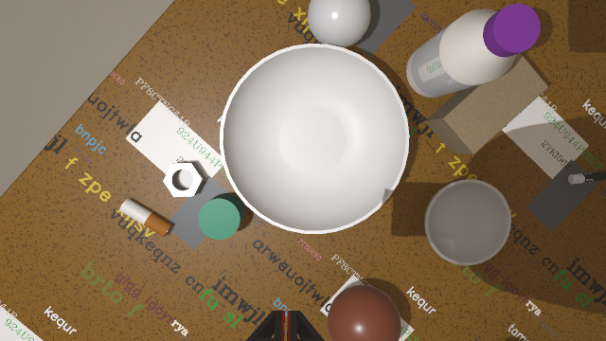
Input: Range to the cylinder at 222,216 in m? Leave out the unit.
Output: 0.347
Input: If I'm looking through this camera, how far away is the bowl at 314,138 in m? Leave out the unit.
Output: 0.377
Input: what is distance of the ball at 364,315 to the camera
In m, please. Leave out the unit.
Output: 0.331
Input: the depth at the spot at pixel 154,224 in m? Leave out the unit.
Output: 0.368
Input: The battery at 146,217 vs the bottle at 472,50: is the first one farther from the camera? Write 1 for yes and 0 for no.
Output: 1
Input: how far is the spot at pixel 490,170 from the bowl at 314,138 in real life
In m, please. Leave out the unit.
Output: 0.183
